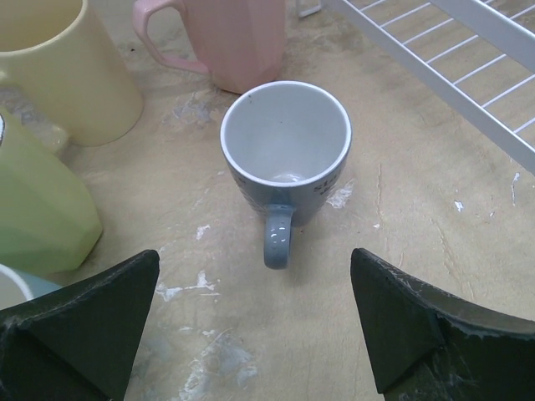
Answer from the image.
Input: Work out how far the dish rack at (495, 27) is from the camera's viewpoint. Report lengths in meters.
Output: 0.171m or so.
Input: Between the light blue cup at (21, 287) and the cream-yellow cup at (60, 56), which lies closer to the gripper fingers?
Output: Pretty sure it's the light blue cup.
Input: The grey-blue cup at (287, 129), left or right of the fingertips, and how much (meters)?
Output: 0.019m right.
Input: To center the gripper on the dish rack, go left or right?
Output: Right, judging by the image.
